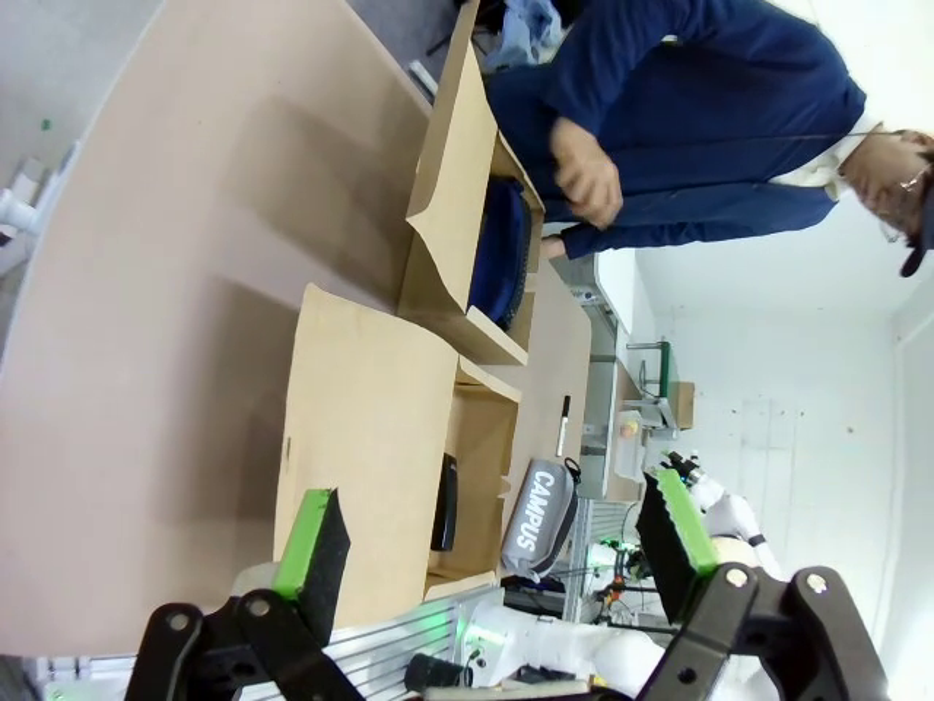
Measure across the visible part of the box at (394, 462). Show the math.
Real size ≈ 24.6 cm
Endpoints: (374, 623), (412, 324)
Size in pixels = √((412 - 374)² + (623 - 324)²) = 301 px
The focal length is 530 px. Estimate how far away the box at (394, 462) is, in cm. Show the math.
Depth = focal length × real size / size in pixels = 530 × 24.6 / 301 = 43.3 cm
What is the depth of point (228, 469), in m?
0.372
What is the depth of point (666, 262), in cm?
320.6
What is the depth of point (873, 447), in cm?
278.0
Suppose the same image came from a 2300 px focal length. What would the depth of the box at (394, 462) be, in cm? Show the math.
Depth = focal length × real size / size in pixels = 2300 × 24.6 / 301 = 188.0 cm
